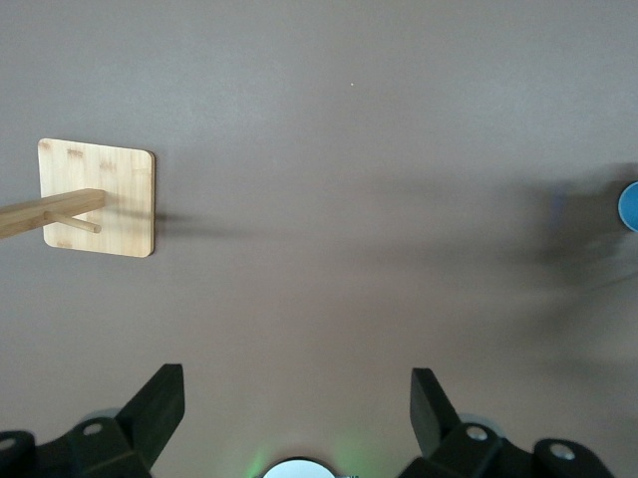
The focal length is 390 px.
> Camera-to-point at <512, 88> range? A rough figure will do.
about 53cm
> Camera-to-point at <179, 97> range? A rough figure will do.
about 54cm
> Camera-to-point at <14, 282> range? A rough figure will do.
about 61cm
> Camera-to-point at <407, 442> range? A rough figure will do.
about 69cm
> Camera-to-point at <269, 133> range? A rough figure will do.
about 55cm
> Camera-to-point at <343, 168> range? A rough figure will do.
about 56cm
